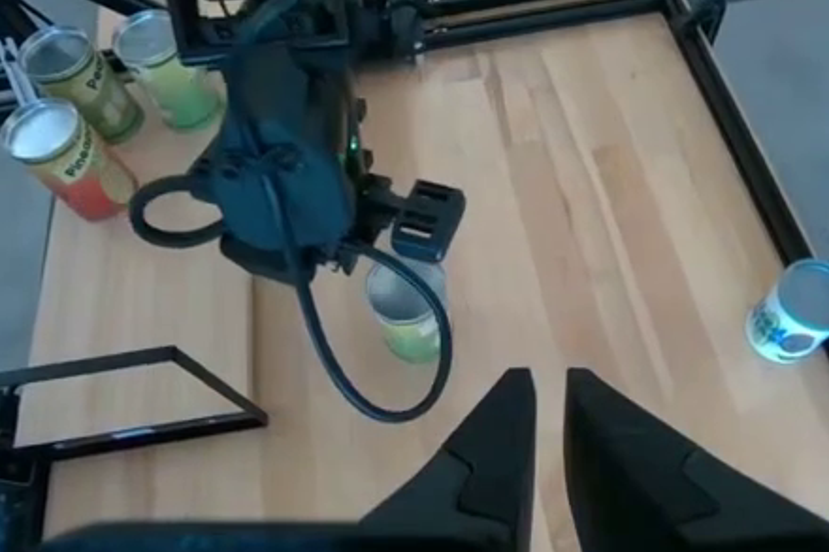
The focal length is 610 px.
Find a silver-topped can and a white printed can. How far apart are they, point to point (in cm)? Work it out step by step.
Silver-topped can: pixel (179, 87), depth ~ 59.5 cm
White printed can: pixel (803, 311), depth ~ 49.9 cm
Difference across the image ~ 60.1 cm
Depth difference = 59.5 - 49.9 = 9.6 cm
Distance = sqrt(difference across the image**2 + depth difference**2) = sqrt(60.1**2 + 9.6**2) = 60.9 cm
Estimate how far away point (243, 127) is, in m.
0.26
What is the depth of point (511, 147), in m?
0.68
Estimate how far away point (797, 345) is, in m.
0.53
